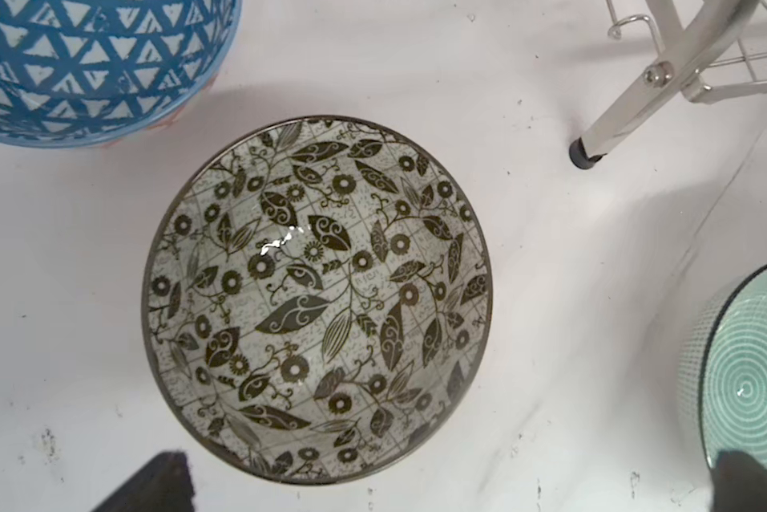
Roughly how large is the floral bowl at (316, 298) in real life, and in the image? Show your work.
Physical size: about 11.7 cm
Opposite edges: (193, 176), (440, 424)
Size in the image = sqrt((440 - 193)^2 + (424 - 176)^2) = 350 px
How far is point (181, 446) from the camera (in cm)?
21.2
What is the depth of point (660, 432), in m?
0.258
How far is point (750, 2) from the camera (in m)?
0.175
